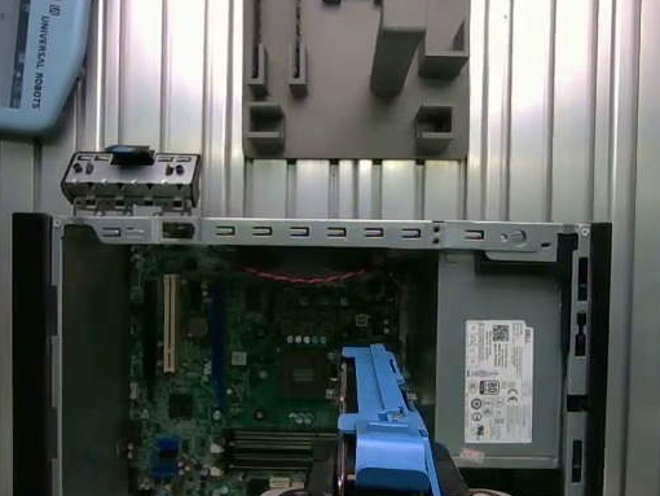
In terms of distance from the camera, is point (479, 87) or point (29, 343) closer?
point (29, 343)

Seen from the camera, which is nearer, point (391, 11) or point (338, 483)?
point (338, 483)

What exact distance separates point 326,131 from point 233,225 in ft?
0.66

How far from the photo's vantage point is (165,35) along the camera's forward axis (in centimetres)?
48.7

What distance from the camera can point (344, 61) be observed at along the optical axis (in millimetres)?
472

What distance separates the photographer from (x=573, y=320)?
0.30 meters

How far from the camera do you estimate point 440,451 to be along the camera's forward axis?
142 mm

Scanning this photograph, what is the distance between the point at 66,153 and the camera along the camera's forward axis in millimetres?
487

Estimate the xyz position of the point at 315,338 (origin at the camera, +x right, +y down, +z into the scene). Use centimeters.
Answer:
(-1.3, 8.0, 44.7)

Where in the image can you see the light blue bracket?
[386,455]

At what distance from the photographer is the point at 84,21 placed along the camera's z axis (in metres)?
0.46

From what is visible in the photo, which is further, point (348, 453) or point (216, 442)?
point (216, 442)

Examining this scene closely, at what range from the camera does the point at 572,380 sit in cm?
30.3

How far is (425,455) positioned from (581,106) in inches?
17.61

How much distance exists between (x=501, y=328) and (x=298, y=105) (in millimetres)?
276

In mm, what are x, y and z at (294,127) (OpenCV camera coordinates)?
(-32, -110, 473)

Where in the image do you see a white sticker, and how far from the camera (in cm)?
[501,380], 31.4 cm

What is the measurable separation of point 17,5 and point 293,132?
260mm

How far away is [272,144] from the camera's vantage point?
0.46 meters
